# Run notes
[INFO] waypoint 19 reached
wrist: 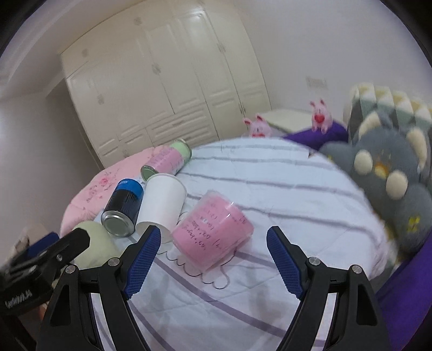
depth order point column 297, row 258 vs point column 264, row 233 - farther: Point column 264, row 233.
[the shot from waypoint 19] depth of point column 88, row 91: 55 inches.
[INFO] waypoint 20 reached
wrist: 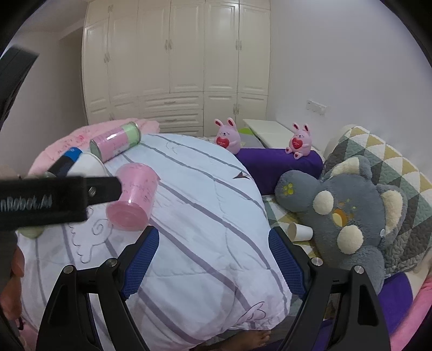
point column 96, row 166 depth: 9 inches.
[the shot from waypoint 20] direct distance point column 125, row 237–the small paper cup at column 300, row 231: 21 inches.
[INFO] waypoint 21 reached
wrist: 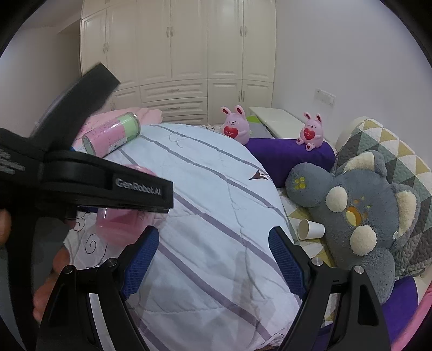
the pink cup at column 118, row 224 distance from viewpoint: 5 inches.
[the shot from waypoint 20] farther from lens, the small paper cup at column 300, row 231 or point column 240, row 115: Point column 240, row 115.
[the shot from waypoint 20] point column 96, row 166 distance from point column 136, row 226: 5 inches.
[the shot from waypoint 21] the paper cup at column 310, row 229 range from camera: 18 inches.
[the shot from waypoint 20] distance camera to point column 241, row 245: 7 inches.
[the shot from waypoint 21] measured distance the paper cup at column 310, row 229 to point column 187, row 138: 18 inches.
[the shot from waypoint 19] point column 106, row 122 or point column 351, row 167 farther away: Point column 106, row 122.
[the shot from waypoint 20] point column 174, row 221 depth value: 8 inches.
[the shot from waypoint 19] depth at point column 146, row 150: 58 inches.
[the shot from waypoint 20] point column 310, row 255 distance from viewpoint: 19 inches.
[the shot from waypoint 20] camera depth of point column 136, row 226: 7 inches.
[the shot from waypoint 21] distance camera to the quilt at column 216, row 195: 8 inches.
